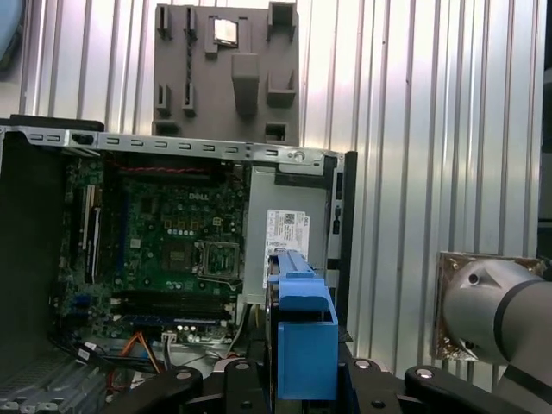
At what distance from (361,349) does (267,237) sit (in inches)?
11.04

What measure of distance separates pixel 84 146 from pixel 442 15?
542 mm

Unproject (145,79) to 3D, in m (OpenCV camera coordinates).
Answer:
(-0.186, -0.190, 0.492)

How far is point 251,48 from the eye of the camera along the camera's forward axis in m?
0.494

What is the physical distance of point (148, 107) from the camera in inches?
19.36

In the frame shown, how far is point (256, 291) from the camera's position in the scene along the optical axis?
1.105 ft

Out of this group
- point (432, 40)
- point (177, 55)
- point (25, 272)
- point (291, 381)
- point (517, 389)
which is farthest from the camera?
point (432, 40)

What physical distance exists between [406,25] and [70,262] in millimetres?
599

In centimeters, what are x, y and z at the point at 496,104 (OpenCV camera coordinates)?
(34.7, -16.6, 52.8)

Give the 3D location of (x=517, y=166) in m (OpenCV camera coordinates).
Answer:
(0.379, -0.070, 0.527)

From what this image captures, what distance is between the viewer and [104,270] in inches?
16.40

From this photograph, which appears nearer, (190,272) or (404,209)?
(190,272)

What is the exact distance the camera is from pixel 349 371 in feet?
0.364

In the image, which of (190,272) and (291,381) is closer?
(291,381)

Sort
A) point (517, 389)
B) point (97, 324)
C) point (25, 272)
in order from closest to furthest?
point (517, 389) < point (25, 272) < point (97, 324)

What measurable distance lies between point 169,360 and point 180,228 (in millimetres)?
168

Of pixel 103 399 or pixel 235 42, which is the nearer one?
pixel 103 399

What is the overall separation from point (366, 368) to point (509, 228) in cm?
53.0

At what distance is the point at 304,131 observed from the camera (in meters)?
0.507

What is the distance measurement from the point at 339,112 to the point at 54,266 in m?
0.451

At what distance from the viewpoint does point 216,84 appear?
0.491 meters

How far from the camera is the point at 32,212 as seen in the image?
38.3 centimetres

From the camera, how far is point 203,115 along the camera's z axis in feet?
1.604
